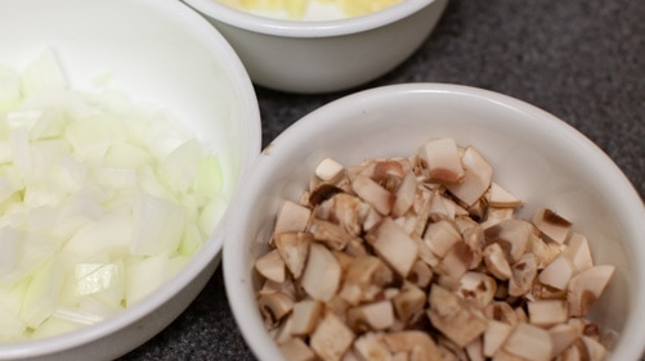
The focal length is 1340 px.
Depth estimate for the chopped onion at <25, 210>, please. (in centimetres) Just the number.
40.2
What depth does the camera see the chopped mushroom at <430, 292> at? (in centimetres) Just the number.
34.7
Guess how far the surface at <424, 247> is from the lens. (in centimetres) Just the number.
35.6
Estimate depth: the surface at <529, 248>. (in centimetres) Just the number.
36.7
